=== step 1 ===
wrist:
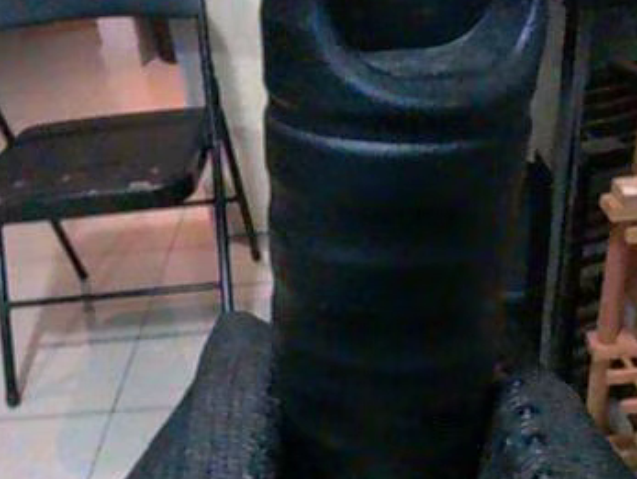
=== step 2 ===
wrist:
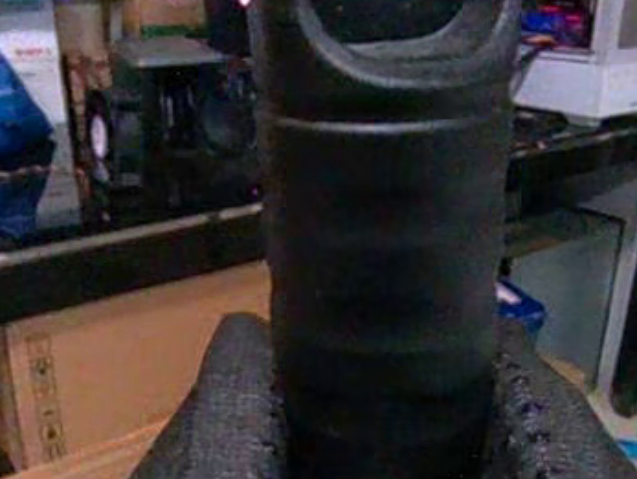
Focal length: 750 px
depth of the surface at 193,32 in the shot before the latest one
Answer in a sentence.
The z-distance from the camera to the surface at 193,32 in the shot before the latest one is 1462mm.
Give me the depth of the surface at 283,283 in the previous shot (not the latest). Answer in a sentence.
Seen from the camera, the surface at 283,283 in the previous shot (not the latest) lies at a depth of 76mm.
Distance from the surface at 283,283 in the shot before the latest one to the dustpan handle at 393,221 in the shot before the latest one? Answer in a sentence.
The direct distance between the dustpan handle at 393,221 in the shot before the latest one and the surface at 283,283 in the shot before the latest one works out to 16mm.
